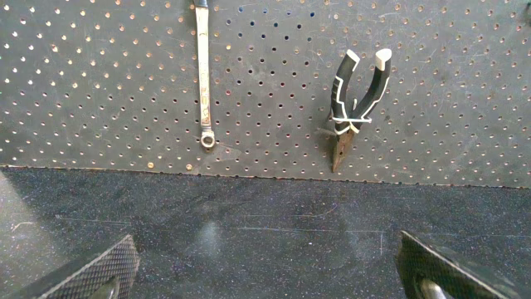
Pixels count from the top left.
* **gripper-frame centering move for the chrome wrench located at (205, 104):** left: 8.4 cm / down: 2.4 cm
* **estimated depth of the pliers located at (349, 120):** 30.7 cm
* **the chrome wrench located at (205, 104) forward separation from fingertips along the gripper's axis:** 24.8 cm
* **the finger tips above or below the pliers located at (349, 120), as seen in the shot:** below
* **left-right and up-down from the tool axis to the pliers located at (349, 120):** right: 8.8 cm / down: 3.2 cm
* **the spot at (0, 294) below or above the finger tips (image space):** below
